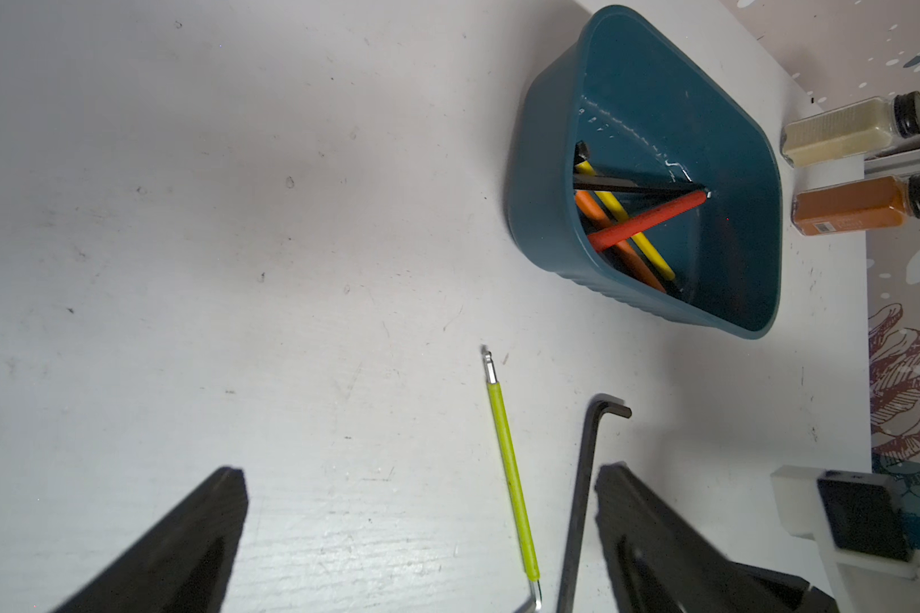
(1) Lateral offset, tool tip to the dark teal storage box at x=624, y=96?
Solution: right 15.3 centimeters
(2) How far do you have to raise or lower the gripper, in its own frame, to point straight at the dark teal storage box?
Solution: up 6.4 centimeters
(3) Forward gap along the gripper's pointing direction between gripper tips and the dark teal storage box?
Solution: 24.9 centimeters
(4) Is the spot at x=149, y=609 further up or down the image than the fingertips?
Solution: down
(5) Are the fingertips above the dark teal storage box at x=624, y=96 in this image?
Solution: no
